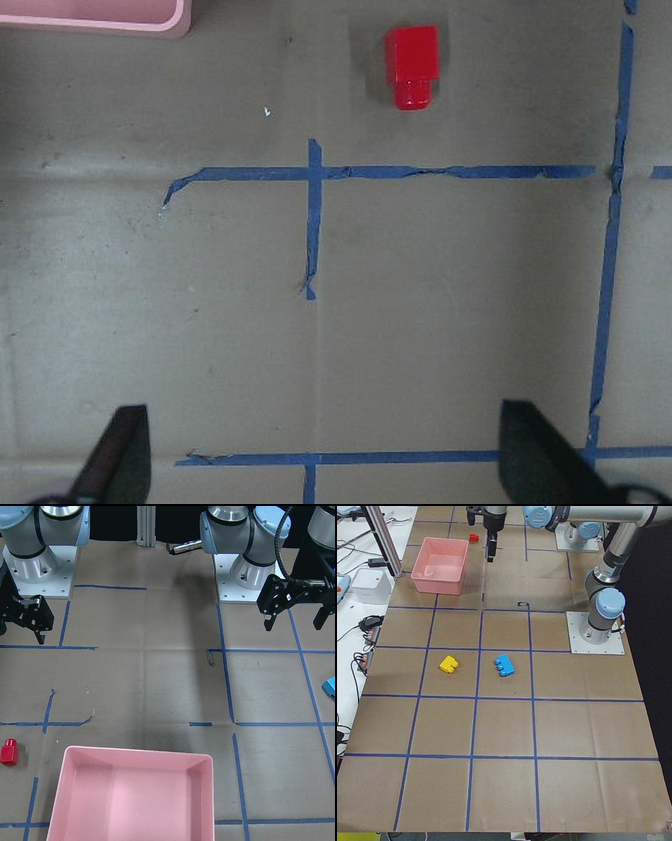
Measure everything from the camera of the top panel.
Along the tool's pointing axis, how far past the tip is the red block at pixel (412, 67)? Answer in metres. 0.26m
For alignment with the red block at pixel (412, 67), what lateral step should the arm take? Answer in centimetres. right: 8cm
